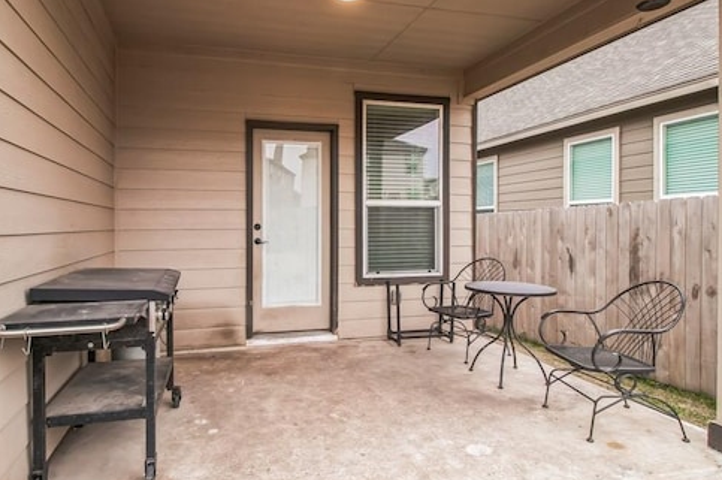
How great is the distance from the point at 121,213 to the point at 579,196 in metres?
6.09

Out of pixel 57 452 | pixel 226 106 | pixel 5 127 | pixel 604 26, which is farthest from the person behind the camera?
pixel 226 106

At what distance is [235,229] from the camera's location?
12.5ft

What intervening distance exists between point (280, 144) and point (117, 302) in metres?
2.50

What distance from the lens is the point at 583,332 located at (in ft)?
13.8

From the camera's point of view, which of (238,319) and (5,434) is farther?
(238,319)

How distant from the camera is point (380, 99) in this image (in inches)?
167

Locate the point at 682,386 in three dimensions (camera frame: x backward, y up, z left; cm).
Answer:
(-341, -104, -227)

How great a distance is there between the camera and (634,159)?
5.89m

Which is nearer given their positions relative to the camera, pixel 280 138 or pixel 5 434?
pixel 5 434

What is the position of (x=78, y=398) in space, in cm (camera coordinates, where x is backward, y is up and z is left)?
(-189, -71, 127)

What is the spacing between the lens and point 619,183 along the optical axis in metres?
6.09

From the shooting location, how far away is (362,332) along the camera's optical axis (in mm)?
4217

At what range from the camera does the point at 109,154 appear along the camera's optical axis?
3.27 meters

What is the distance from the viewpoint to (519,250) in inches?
196

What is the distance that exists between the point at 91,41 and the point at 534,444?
350 centimetres

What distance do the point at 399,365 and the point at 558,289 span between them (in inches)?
76.2

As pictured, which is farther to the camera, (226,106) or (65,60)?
(226,106)

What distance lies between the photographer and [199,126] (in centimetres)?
368

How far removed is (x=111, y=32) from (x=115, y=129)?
2.41ft

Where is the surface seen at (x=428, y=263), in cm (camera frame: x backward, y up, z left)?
(-451, -24, -65)

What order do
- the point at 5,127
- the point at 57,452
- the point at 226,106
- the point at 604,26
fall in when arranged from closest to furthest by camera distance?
1. the point at 5,127
2. the point at 57,452
3. the point at 604,26
4. the point at 226,106

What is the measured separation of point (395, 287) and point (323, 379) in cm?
142
